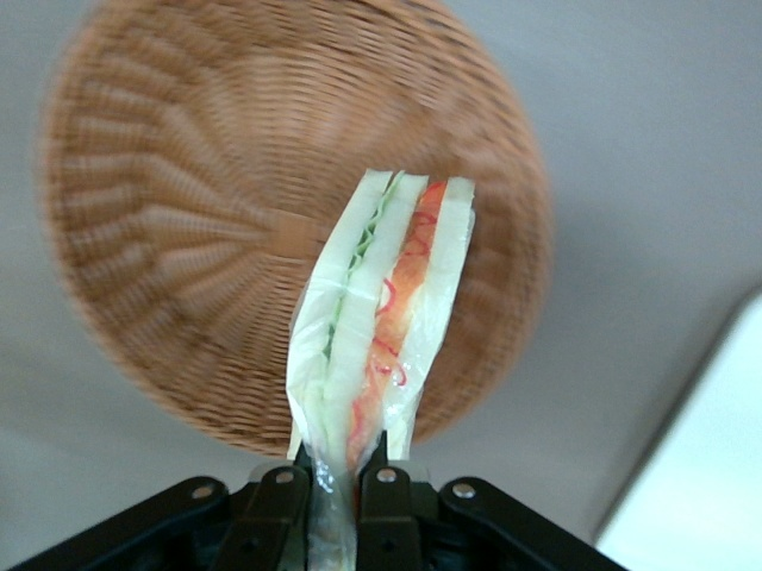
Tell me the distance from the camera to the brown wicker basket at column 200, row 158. The range from the camera to the brown wicker basket at column 200, row 158 is 0.295 metres.
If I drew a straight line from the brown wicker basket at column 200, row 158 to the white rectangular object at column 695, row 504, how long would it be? The distance from the brown wicker basket at column 200, row 158 to the white rectangular object at column 695, row 504 is 0.426 metres.
